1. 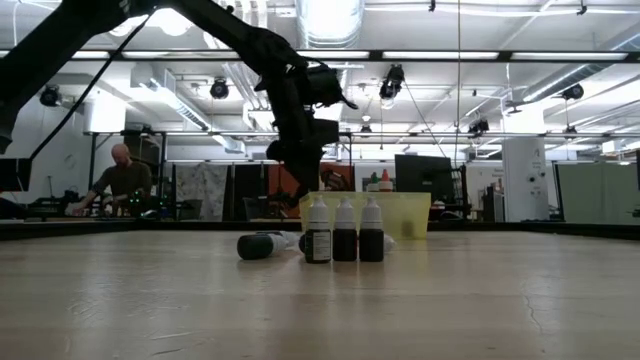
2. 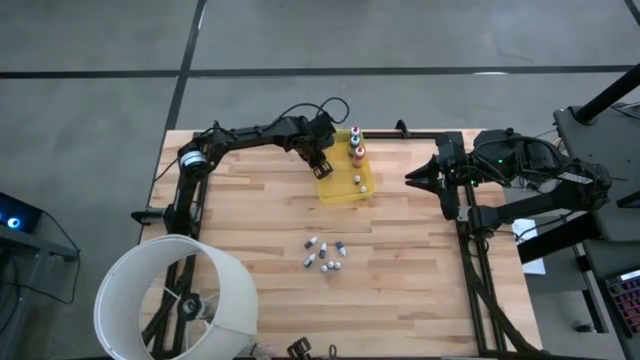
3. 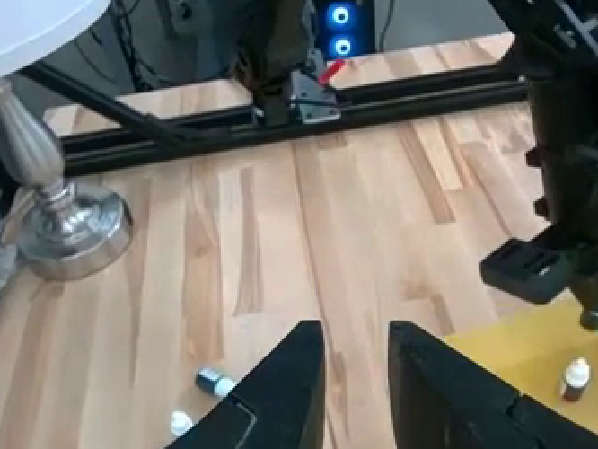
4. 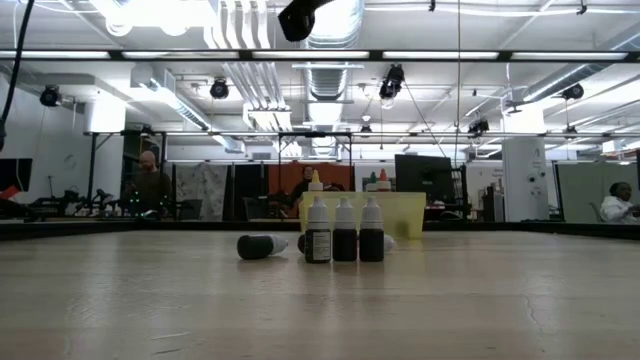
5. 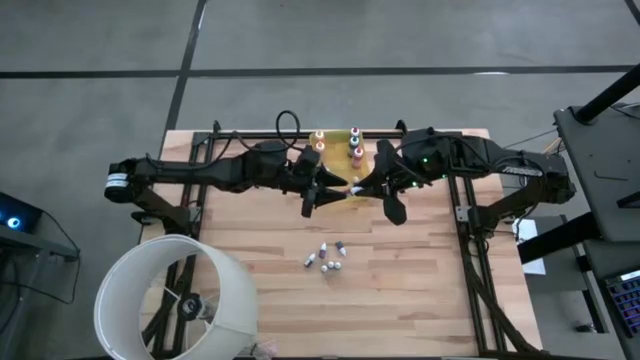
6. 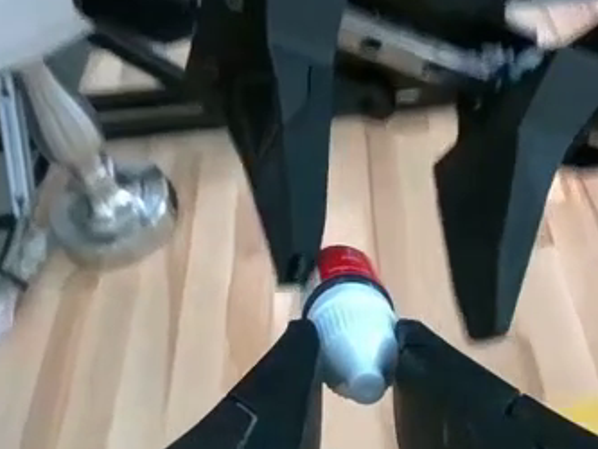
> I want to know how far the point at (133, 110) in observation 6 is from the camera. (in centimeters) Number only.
72.2
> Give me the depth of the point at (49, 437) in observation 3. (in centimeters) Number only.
51.5
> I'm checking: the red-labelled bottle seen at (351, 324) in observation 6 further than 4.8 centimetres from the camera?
yes
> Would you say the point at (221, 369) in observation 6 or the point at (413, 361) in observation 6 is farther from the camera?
point at (221, 369) in observation 6
